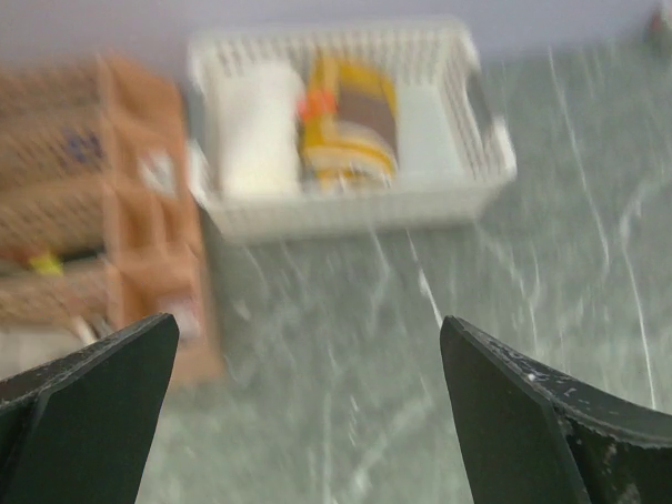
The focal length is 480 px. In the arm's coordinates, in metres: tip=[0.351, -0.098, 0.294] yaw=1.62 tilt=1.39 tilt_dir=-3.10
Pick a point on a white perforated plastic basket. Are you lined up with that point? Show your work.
White perforated plastic basket: pixel (457, 152)
Going straight down, the gripper lands at: (312, 453)
Error right in the picture ≈ 0.155 m
Error up in the picture ≈ 0.318 m
Picture right, in the arm's axes = (cos(yaw), sin(yaw)) = (cos(1.62), sin(1.62)) = (-0.049, 0.999)
Picture up, in the arm's axes = (-sin(yaw), cos(yaw)) = (-0.999, -0.049)
Move = error right × picture right + error up × picture up = 0.155 × (-0.049, 0.999) + 0.318 × (-0.999, -0.049) = (-0.325, 0.139) m
Target = tip + move = (0.351, -0.098) + (-0.325, 0.139) = (0.026, 0.041) m
Length of the move = √((-0.325)² + 0.139²) = 0.353 m
Lined up (within 0.02 m)? 0.353 ≥ 0.02, so no
